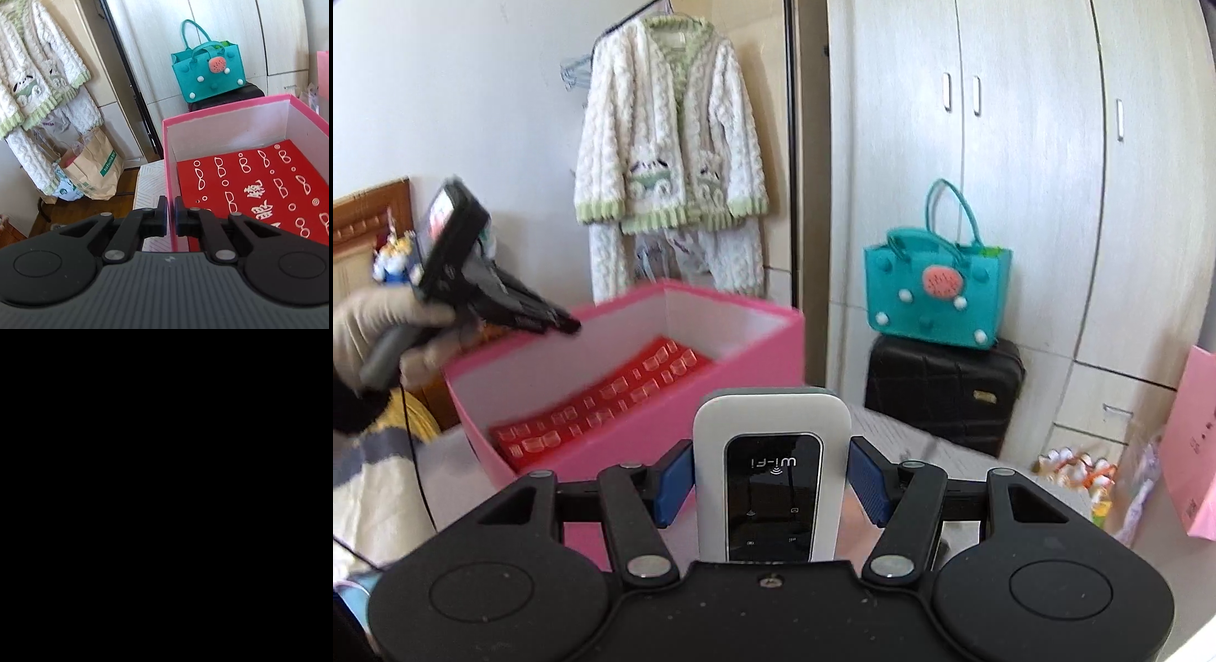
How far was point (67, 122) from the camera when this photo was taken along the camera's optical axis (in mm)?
1092

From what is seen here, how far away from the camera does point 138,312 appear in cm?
3.8

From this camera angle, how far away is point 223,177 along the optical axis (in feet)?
0.830

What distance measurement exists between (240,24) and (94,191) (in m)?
1.167

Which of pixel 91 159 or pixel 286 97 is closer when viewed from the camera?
pixel 286 97

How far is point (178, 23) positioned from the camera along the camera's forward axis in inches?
27.00

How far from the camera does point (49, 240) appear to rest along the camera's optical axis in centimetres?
6.3

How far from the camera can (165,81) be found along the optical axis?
88.4cm

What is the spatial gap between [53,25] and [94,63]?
12.97 inches

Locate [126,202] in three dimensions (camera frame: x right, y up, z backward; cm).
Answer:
(-24.2, -23.8, -117.2)

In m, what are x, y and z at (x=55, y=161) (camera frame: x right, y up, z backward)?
(-0.754, 0.015, -1.148)

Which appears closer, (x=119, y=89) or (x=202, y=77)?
(x=202, y=77)

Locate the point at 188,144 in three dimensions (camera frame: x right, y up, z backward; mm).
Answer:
(36, 29, -275)

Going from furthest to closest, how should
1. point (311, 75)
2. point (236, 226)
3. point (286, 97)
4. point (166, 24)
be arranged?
point (311, 75), point (166, 24), point (286, 97), point (236, 226)

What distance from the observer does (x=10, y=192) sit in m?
0.952

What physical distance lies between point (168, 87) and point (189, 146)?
0.726 meters

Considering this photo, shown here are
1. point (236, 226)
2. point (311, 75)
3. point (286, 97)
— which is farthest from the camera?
point (311, 75)

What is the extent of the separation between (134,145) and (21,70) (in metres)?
0.861

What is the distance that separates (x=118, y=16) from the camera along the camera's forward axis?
64.4 centimetres

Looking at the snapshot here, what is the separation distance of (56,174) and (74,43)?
2.258ft

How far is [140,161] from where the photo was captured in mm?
1326

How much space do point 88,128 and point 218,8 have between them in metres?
0.950

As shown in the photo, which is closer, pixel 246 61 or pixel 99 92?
pixel 246 61
